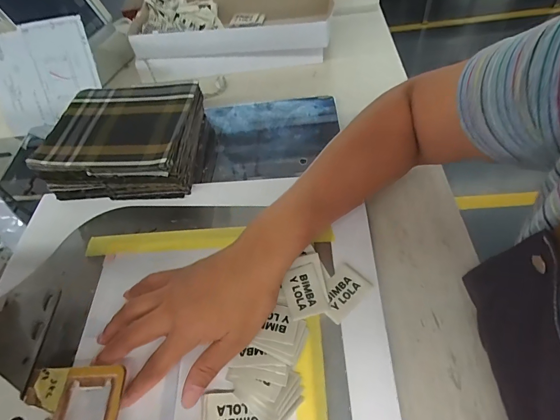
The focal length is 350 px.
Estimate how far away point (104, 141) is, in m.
0.404
